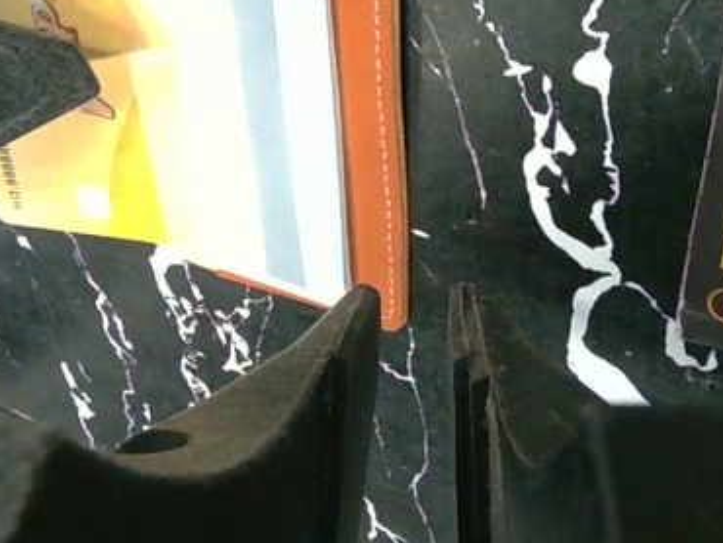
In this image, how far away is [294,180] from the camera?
0.581ft

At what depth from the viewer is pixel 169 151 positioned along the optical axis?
19.1 cm

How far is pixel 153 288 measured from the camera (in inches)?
9.77

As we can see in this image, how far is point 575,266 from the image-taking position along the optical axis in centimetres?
15.3

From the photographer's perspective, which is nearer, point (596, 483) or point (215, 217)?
point (596, 483)

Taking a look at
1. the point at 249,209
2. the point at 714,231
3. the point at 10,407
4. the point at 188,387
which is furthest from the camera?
the point at 10,407

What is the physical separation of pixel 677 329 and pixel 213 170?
111 millimetres

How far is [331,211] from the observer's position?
177mm

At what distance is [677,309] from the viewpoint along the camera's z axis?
0.474 ft

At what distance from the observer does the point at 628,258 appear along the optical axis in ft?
0.48

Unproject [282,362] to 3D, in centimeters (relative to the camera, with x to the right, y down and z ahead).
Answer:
(-1.0, 1.2, 10.2)

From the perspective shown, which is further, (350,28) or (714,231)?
(350,28)

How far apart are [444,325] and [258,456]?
4.77 inches

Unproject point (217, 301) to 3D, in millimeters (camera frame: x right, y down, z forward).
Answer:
(-41, 8, 232)

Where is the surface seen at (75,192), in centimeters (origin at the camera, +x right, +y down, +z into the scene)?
(-7.4, -2.1, 20.8)

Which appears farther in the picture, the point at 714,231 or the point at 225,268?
the point at 225,268

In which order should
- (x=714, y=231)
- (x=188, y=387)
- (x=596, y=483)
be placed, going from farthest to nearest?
(x=188, y=387)
(x=714, y=231)
(x=596, y=483)

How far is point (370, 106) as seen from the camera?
0.522 ft

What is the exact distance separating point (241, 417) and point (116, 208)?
0.445 ft

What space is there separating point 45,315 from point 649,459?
0.30m

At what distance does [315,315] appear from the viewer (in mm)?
209

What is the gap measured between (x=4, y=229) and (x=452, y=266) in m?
0.18

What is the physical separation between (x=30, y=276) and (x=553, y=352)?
0.20m
